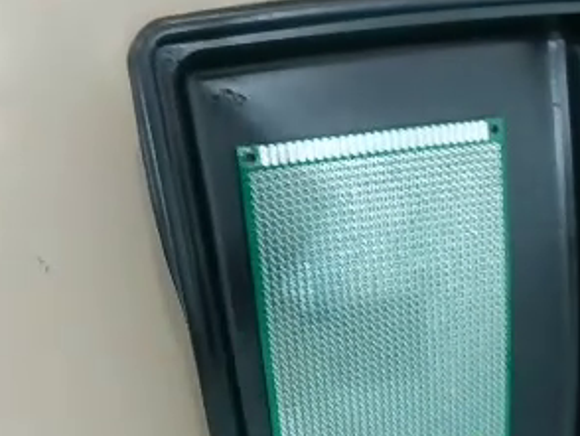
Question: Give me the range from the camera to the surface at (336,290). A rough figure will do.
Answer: 20 centimeters

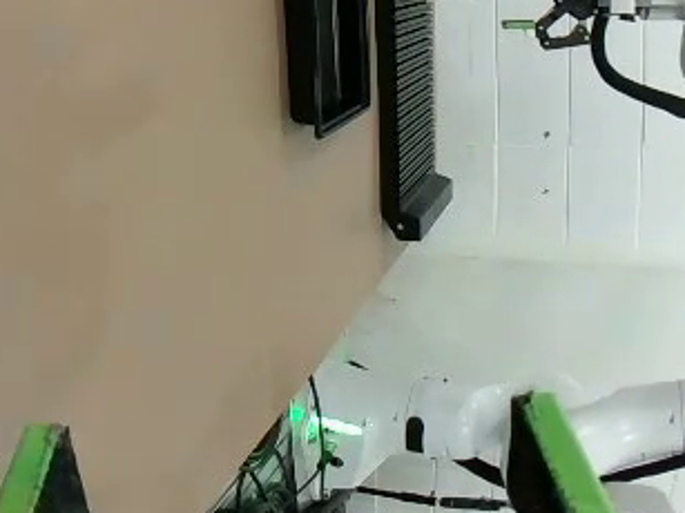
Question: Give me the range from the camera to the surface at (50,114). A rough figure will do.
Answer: 38 centimeters

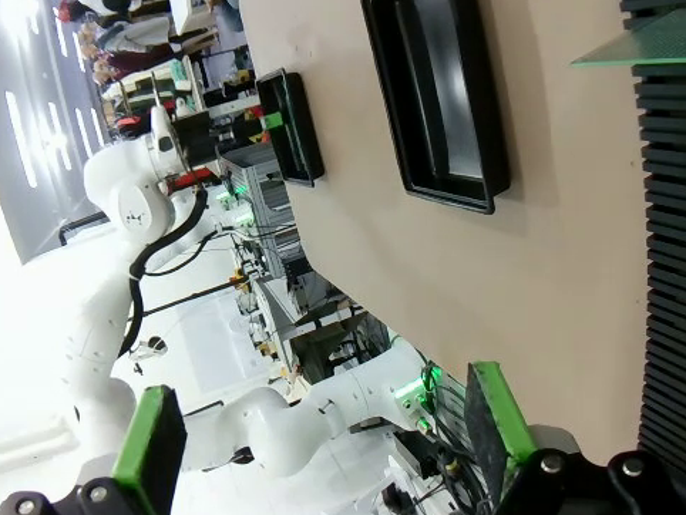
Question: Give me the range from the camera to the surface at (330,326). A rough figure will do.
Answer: 298 centimeters

